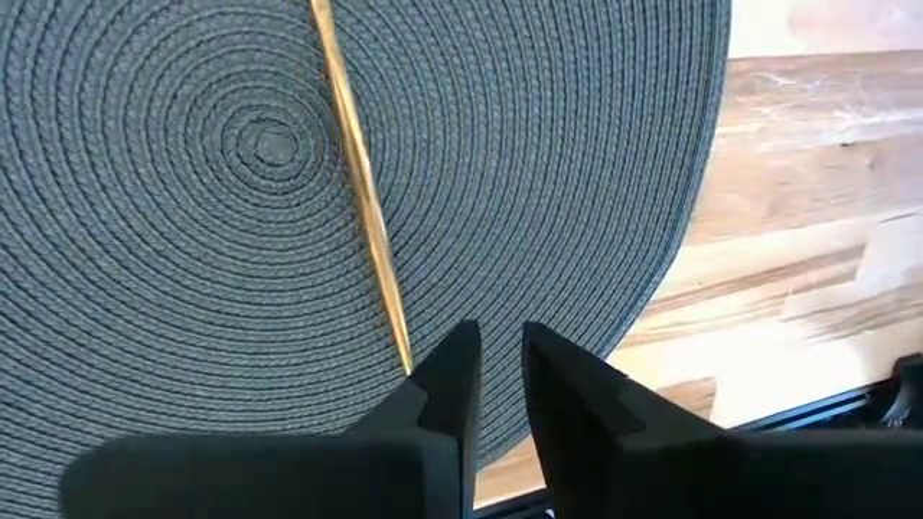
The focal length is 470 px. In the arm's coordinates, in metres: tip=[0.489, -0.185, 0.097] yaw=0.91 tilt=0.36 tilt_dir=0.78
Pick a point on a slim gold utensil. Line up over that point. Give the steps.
Slim gold utensil: pixel (369, 211)
Going straight down, the gripper lands at: (415, 236)
Gap right in the image ~ -0.017 m
Gap up in the image ~ 0.012 m
Image right, in the arm's axes = (cos(yaw), sin(yaw)) = (cos(0.91), sin(0.91)) = (0.614, 0.790)
Image up, in the arm's axes = (-sin(yaw), cos(yaw)) = (-0.790, 0.614)
Move = gap right * image right + gap up * image up = -0.017 * (0.614, 0.790) + 0.012 * (-0.790, 0.614) = (-0.020, -0.006) m
Goal = tip + move = (0.489, -0.185) + (-0.020, -0.006) = (0.469, -0.191) m
Length of the move = sqrt((-0.020)**2 + (-0.006)**2) = 0.021 m
Lined up to begin with (within 0.02 m)? 0.021 >= 0.02, so no
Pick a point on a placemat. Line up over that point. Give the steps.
Placemat: pixel (217, 188)
Going straight down, the gripper lands at: (415, 236)
Gap right in the image ~ -0.067 m
Gap up in the image ~ 0.024 m
Image right, in the arm's axes = (cos(yaw), sin(yaw)) = (cos(0.91), sin(0.91)) = (0.614, 0.790)
Image up, in the arm's axes = (-sin(yaw), cos(yaw)) = (-0.790, 0.614)
Move = gap right * image right + gap up * image up = -0.067 * (0.614, 0.790) + 0.024 * (-0.790, 0.614) = (-0.060, -0.038) m
Goal = tip + move = (0.489, -0.185) + (-0.060, -0.038) = (0.429, -0.223) m
Length of the move = sqrt((-0.060)**2 + (-0.038)**2) = 0.071 m
Lined up to begin with (within 0.02 m)? 0.071 >= 0.02, so no
